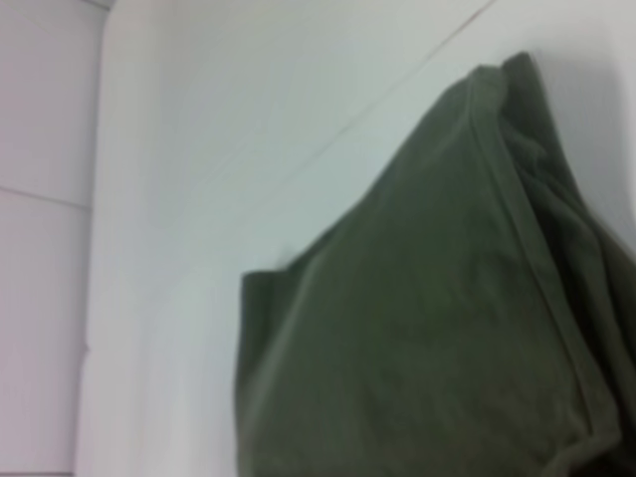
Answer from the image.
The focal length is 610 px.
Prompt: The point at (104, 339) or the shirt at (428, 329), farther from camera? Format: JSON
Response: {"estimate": "point at (104, 339)"}

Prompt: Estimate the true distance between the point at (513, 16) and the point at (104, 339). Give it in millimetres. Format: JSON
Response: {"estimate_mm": 637}

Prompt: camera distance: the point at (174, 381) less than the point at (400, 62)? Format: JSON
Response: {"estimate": false}

